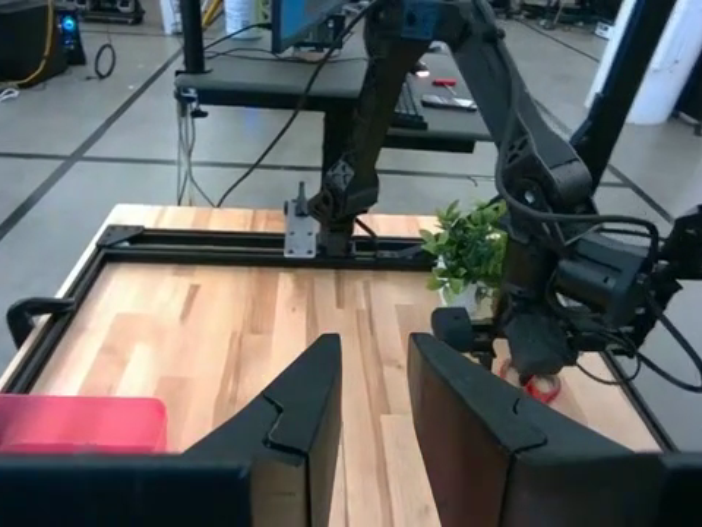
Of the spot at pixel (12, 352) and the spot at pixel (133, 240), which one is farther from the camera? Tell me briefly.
The spot at pixel (12, 352), I'd say.
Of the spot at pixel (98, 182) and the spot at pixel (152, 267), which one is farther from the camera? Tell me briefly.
The spot at pixel (98, 182), I'd say.
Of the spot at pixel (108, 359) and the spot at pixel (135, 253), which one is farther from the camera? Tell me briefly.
The spot at pixel (135, 253), I'd say.
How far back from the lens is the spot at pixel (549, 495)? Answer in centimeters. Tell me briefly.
About 5.1 cm.
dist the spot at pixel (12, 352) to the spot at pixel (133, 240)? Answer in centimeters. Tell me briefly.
The distance is about 128.2 cm.
